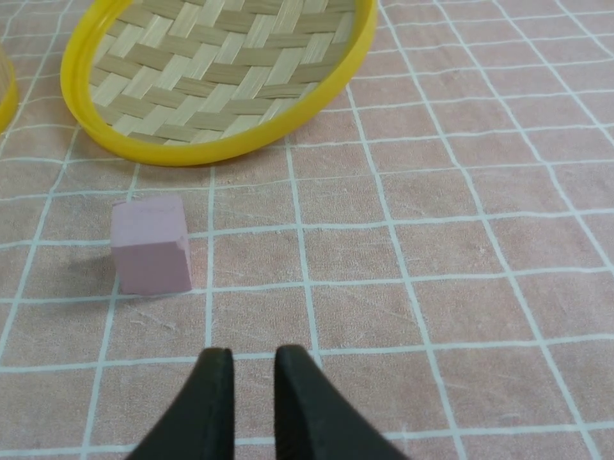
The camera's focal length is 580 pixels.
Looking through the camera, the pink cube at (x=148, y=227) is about 27 cm away.
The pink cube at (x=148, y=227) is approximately 4 cm in width.
